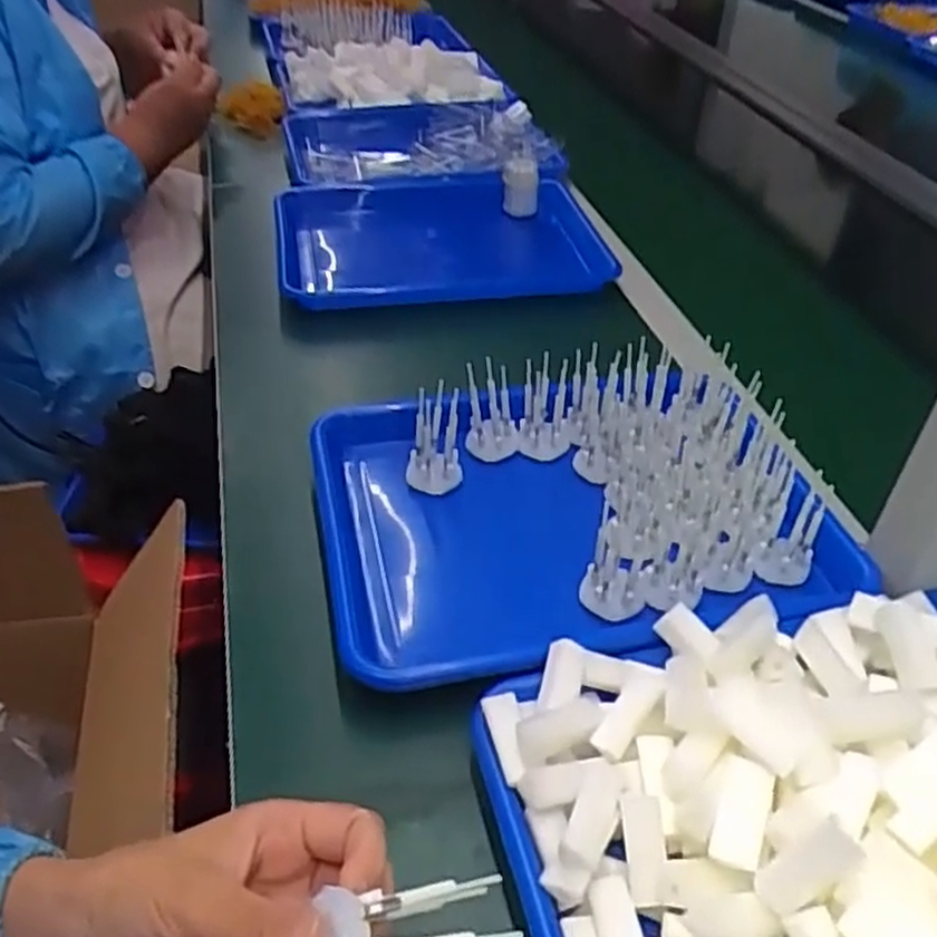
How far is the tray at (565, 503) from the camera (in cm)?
56.0
